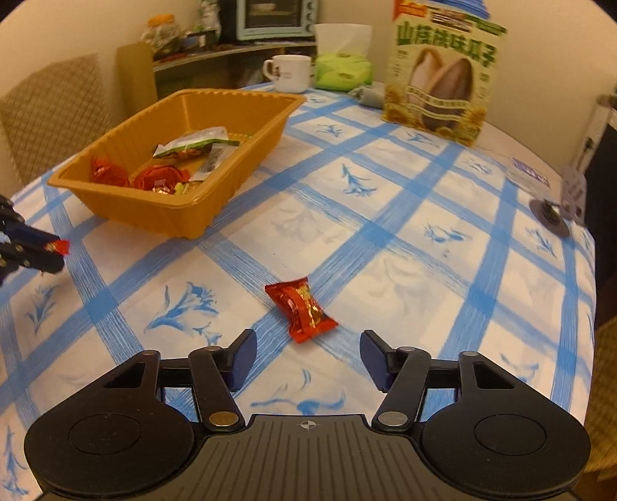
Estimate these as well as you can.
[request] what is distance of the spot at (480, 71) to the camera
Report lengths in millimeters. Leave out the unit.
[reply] 330
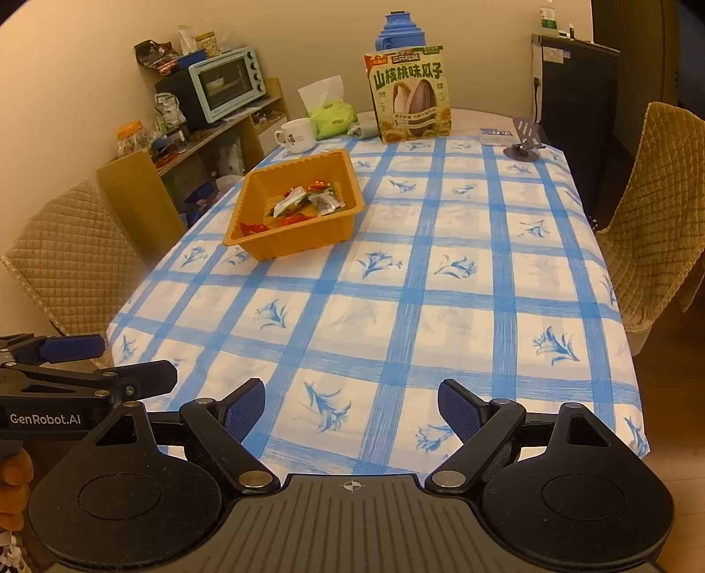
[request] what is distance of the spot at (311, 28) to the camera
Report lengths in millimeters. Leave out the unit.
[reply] 1107
